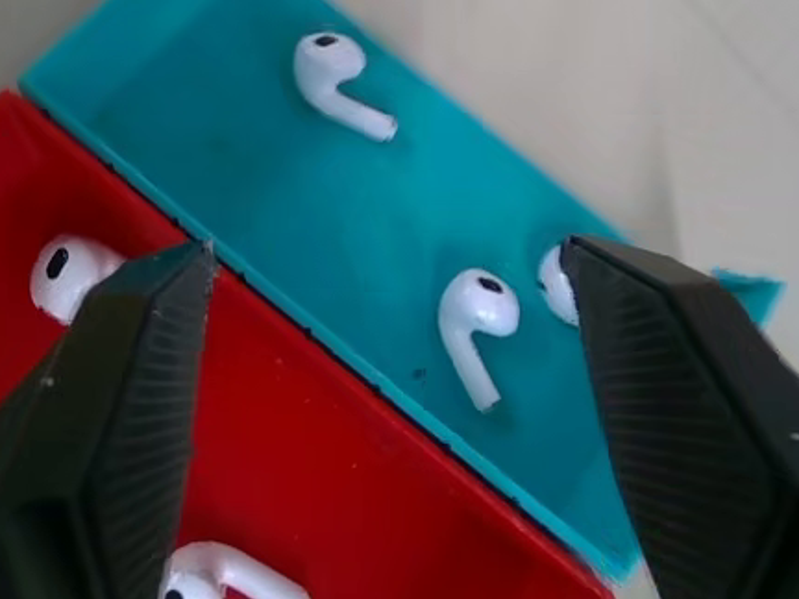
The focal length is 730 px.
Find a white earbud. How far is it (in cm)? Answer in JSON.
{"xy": [330, 60], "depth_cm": 18.2}
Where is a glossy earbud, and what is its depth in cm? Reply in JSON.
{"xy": [71, 267], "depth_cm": 14.6}
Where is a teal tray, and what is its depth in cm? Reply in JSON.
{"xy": [350, 230], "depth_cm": 18.2}
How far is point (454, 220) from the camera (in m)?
0.189
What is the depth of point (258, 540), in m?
0.157
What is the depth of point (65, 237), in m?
0.155
